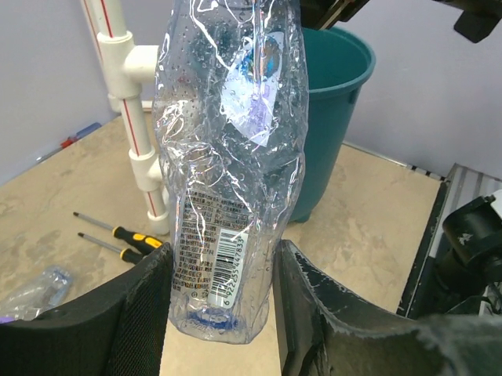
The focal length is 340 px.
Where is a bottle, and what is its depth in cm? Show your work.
Pixel: (230, 101)
Edges: (162, 171), (303, 171)
Size in pixels = 303 - 162 = 141 px
Actual size ≈ 5.3 cm
Distance from the camera = focal length · actual size / size in pixels = 340 · 5.3 / 141 = 12.8 cm
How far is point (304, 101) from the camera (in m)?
0.136
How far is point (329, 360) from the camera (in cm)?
6.4
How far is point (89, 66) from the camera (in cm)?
72.9
